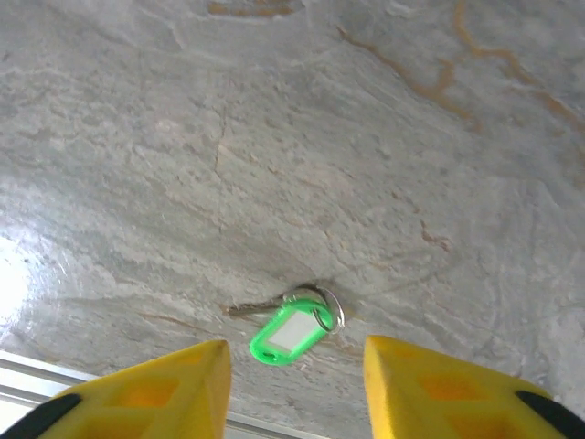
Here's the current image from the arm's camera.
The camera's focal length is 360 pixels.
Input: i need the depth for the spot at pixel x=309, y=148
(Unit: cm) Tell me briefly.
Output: The depth of the spot at pixel x=309, y=148 is 10.9cm.
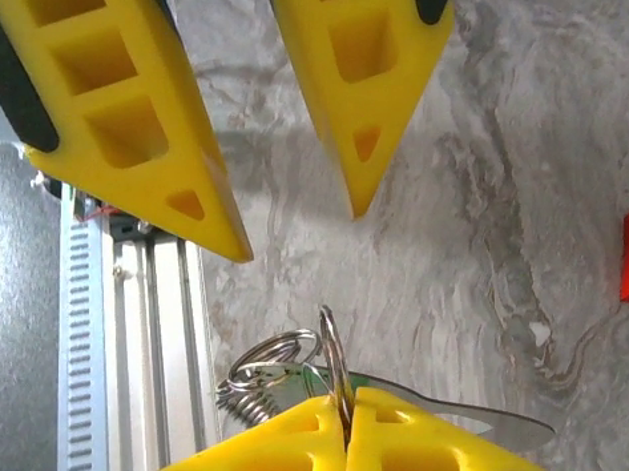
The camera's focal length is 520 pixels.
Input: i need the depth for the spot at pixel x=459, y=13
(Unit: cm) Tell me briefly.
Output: The depth of the spot at pixel x=459, y=13 is 62.7cm.
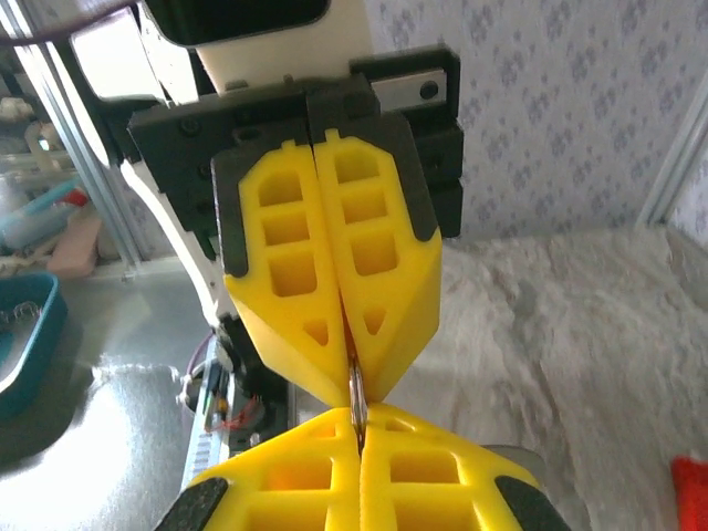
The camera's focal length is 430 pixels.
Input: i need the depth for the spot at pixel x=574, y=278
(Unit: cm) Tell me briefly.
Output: The depth of the spot at pixel x=574, y=278 is 72.2cm.
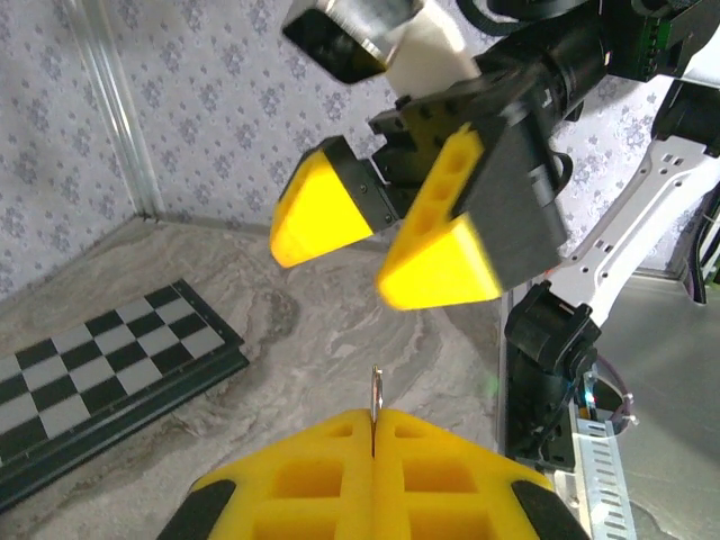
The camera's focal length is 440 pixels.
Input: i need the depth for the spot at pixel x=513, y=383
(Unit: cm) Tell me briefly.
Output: The depth of the spot at pixel x=513, y=383 is 52.0cm.
